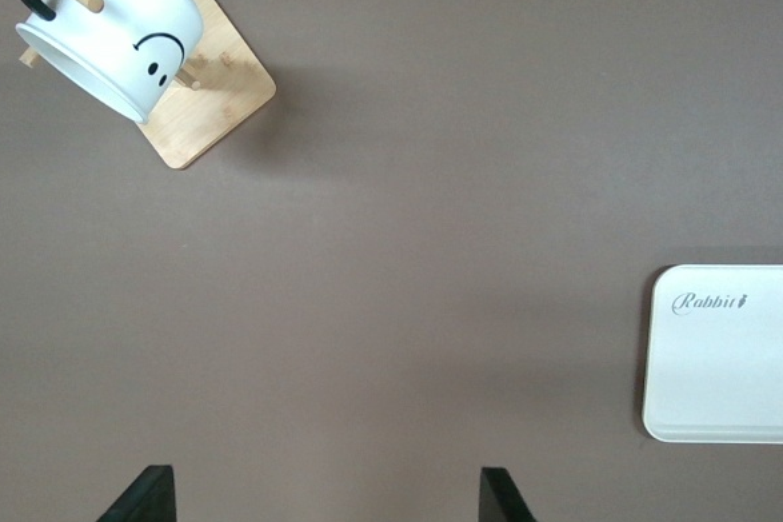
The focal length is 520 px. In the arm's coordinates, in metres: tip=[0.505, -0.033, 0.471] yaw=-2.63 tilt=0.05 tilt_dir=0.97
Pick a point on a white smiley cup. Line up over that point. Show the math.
White smiley cup: at (123, 52)
Where the gripper would land: (369, 307)
Gap right in the picture ≈ -0.150 m
Gap up in the picture ≈ 0.206 m
Picture right, in the arm's axes = (cos(yaw), sin(yaw)) = (cos(-2.63), sin(-2.63)) = (-0.872, -0.490)
Picture up, in the arm's axes = (-sin(yaw), cos(yaw)) = (0.490, -0.872)
Move = gap right * picture right + gap up * picture up = -0.150 * (-0.872, -0.490) + 0.206 * (0.490, -0.872) = (0.232, -0.106) m
Goal = tip + move = (0.505, -0.033) + (0.232, -0.106) = (0.737, -0.139) m
Length of the move = sqrt(0.232^2 + (-0.106)^2) = 0.255 m
Already lined up (within 0.02 m)? 0.255 >= 0.02, so no
